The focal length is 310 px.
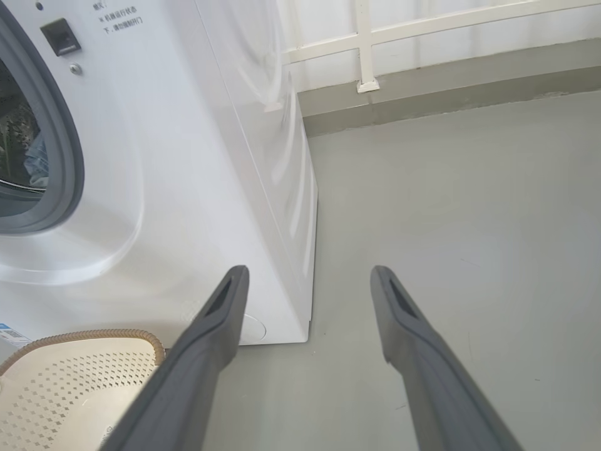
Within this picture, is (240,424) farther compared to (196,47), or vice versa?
(240,424)

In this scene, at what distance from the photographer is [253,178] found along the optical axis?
0.294 metres

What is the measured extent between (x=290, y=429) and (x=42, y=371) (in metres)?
0.378

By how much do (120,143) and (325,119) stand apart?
72.1 centimetres

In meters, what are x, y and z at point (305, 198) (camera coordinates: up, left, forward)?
(0.048, -0.010, 0.549)

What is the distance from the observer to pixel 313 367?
0.438 meters

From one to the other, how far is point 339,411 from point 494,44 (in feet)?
3.587

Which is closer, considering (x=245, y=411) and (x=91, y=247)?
(x=91, y=247)

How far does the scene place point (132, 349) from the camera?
41.8 cm

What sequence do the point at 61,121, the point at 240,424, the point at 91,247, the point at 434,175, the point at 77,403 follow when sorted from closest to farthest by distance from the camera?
the point at 61,121, the point at 91,247, the point at 240,424, the point at 77,403, the point at 434,175

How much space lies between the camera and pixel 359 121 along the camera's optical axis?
0.897 meters

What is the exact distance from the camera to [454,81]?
0.852 metres

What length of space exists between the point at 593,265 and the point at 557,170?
0.803ft

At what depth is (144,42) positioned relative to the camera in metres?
0.192

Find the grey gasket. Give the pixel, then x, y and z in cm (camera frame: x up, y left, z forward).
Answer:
(66, 143), at (7.2, 20.6, 26.4)

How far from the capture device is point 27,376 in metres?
0.429

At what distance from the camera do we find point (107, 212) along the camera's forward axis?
0.320m

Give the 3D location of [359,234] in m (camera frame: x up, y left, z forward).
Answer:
(-0.018, -0.116, 0.601)
